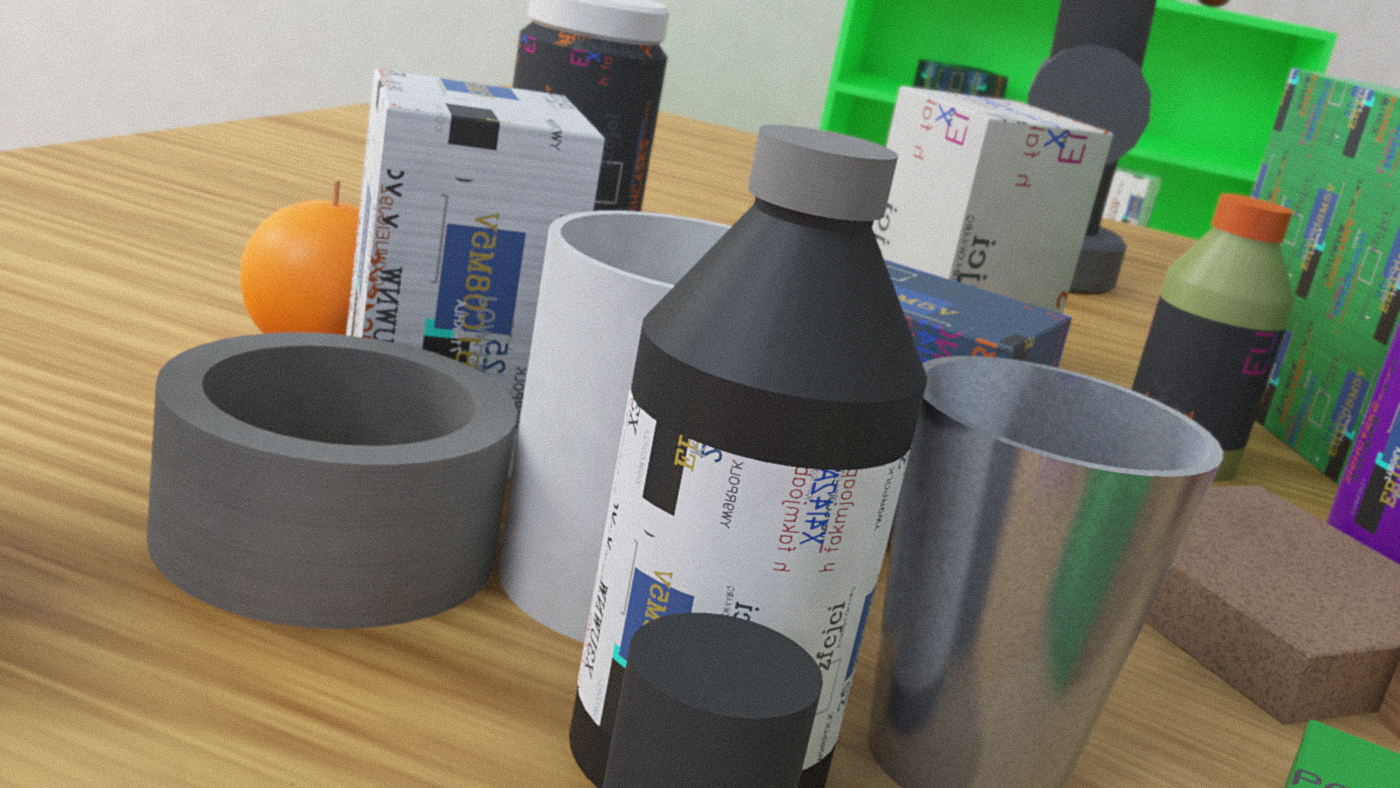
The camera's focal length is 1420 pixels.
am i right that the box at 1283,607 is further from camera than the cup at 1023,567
yes
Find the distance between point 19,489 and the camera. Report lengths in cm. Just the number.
41.5
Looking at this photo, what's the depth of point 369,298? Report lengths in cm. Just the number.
44.8
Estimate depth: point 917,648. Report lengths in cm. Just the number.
33.7
